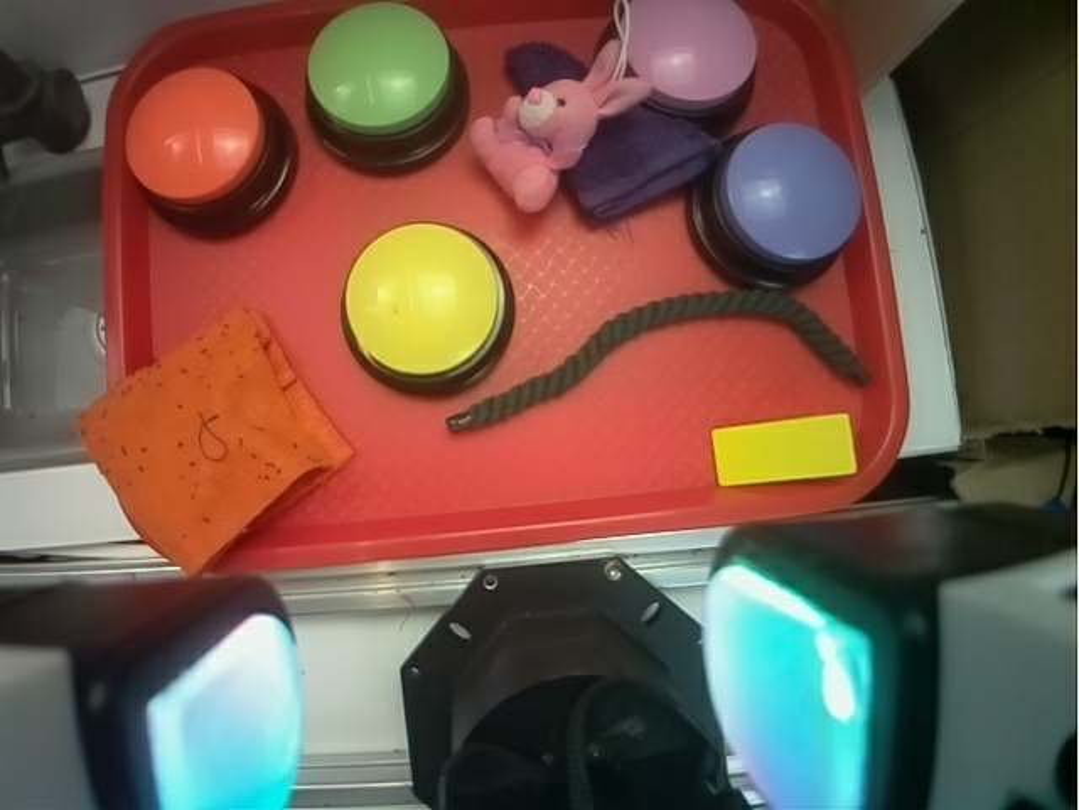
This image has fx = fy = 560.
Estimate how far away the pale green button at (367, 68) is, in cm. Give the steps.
Actual size ~ 6.9 cm
Edge pixels: (309, 68), (449, 68)
Apparent size = 449 - 309 = 140 px
Distance from the camera = focal length * actual size / apparent size = 560 * 6.9 / 140 = 27.6 cm
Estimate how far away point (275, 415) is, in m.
0.274
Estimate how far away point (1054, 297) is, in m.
0.248
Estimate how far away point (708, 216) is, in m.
0.277
